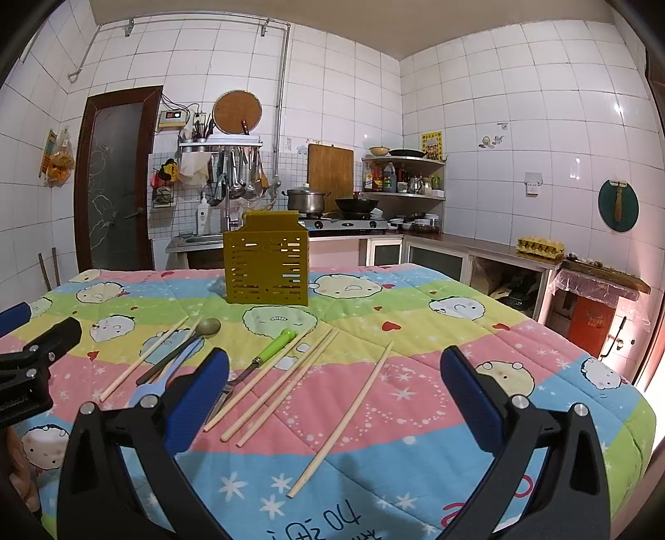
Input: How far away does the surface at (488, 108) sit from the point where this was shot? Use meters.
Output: Close to 1.475 m.
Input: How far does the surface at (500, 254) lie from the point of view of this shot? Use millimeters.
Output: I'd say 1185 mm.
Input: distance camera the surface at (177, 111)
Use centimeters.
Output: Around 125.7 cm.
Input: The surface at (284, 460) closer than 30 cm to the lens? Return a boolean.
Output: true
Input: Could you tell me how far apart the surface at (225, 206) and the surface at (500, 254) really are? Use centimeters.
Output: Looks like 174.7 cm.
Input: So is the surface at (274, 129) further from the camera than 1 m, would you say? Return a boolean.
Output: true
